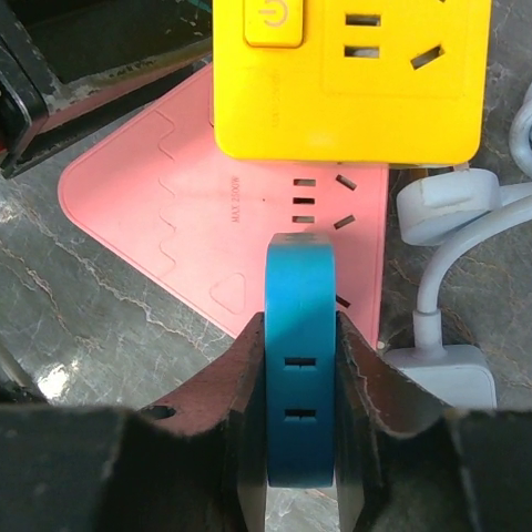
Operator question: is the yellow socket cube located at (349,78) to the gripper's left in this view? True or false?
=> False
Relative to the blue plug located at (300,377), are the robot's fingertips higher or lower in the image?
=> Higher
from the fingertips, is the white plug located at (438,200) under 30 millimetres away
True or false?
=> False
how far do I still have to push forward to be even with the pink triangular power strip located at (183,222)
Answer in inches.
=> 1.5 inches
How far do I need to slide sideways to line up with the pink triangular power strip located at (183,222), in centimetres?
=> Left: 4.2 centimetres
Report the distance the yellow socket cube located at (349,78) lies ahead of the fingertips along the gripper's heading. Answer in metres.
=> 0.013 metres
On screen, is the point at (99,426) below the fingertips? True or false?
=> True
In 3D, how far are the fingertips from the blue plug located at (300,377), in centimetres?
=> 3.6 centimetres
